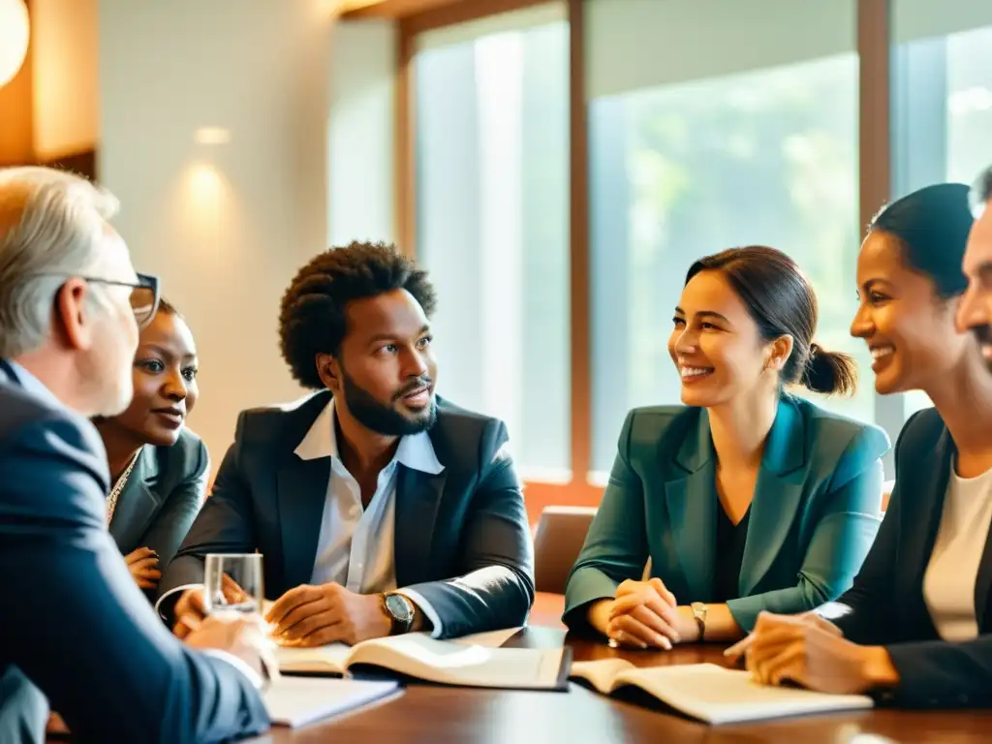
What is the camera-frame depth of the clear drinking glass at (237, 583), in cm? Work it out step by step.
Edge pixels: (233, 553), (233, 614)
Real size across the view ≈ 8.4 cm
Size in pixels = 614 - 553 = 61 px
Focal length ≈ 1290 px
Distance = focal length × real size / size in pixels = 1290 × 8.4 / 61 = 177.6 cm
